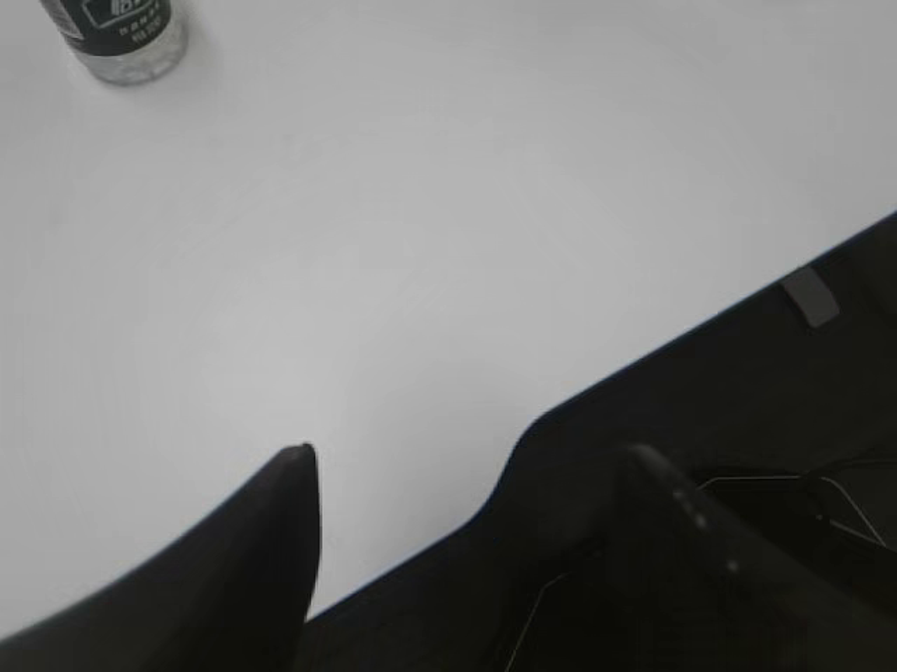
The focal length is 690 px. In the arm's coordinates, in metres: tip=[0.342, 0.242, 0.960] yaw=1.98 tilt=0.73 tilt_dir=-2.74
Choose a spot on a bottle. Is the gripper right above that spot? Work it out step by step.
Bottle: at (129, 42)
Where the gripper would land: (449, 550)
Offset right in the image ≈ -0.168 m
Offset up in the image ≈ 0.244 m
Image right, in the arm's axes = (cos(yaw), sin(yaw)) = (cos(1.98), sin(1.98)) = (-0.398, 0.917)
Image up, in the arm's axes = (-sin(yaw), cos(yaw)) = (-0.917, -0.398)
Move = offset right · image right + offset up · image up = -0.168 · (-0.398, 0.917) + 0.244 · (-0.917, -0.398) = (-0.157, -0.251) m
Goal = tip + move = (0.342, 0.242) + (-0.157, -0.251) = (0.185, -0.009) m
Length of the move = √((-0.157)² + (-0.251)²) = 0.296 m
Lined up (within 0.02 m)? 0.296 ≥ 0.02, so no
